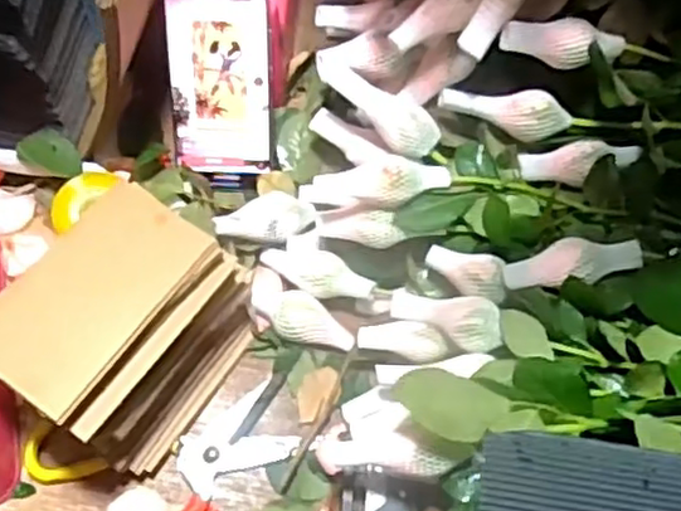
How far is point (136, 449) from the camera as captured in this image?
0.527 m

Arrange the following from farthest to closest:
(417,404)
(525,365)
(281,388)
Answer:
(281,388) > (525,365) > (417,404)

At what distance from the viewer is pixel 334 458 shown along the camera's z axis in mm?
539

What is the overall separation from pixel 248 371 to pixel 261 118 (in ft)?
0.607

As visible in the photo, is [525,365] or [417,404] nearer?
[417,404]

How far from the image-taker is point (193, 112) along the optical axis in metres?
0.606

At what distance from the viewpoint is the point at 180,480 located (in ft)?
1.799

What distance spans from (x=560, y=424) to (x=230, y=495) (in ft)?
0.718

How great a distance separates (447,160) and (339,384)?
0.560ft

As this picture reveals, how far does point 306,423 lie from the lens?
564 mm

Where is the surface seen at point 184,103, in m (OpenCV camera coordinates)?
(-0.115, -0.112, 0.602)

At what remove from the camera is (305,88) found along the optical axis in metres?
0.668

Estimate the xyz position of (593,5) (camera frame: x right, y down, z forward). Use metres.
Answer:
(0.157, -0.156, 0.528)

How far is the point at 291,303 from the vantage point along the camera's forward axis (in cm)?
57.5

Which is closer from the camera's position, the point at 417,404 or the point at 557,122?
the point at 417,404

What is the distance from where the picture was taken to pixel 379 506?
534 mm

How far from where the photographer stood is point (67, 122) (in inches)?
24.11

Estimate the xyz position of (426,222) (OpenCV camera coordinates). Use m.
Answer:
(0.055, -0.022, 0.545)

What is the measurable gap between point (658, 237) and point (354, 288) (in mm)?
200

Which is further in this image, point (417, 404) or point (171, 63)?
point (171, 63)

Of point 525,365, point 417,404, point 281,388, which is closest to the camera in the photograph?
point 417,404

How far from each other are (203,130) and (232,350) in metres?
0.167

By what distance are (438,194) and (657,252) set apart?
0.469ft
